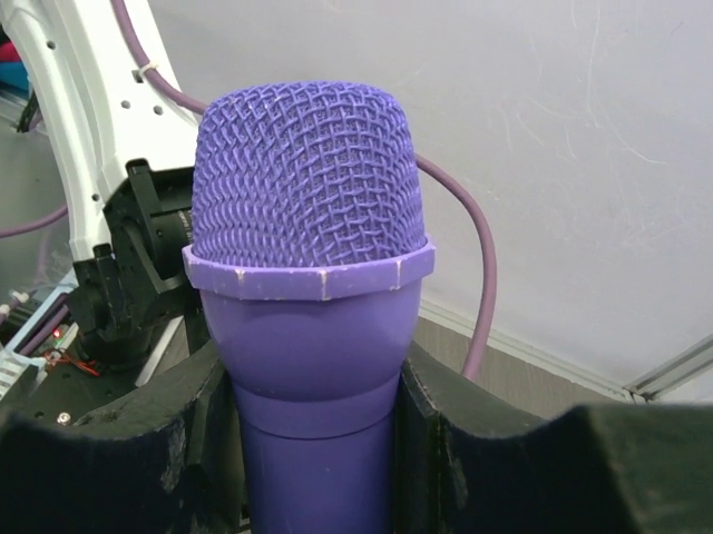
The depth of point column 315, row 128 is 3.1 inches.
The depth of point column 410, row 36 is 20.9 inches.
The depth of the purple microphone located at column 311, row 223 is 3.1 inches.
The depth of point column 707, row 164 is 22.8 inches.
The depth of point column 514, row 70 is 21.3 inches.
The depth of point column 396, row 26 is 20.7 inches.
